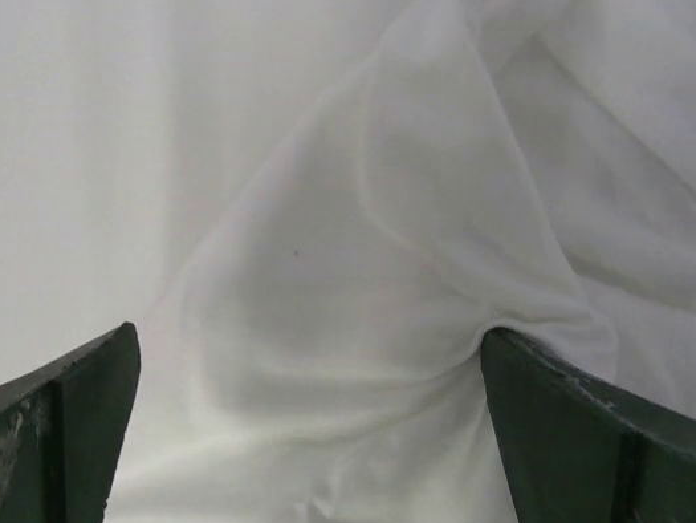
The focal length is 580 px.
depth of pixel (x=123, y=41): 0.186 m
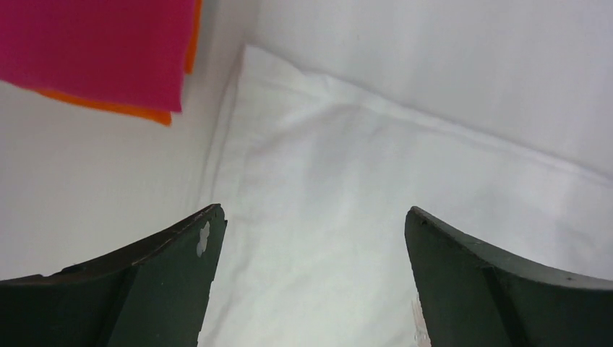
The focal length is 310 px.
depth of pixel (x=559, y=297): 0.054 m
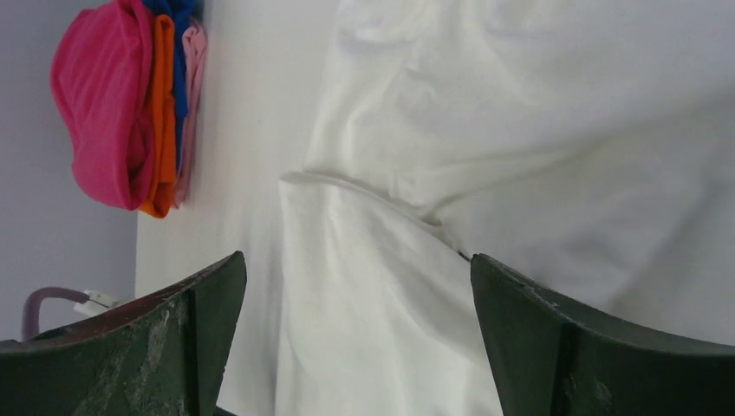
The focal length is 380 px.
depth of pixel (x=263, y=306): 0.323 m
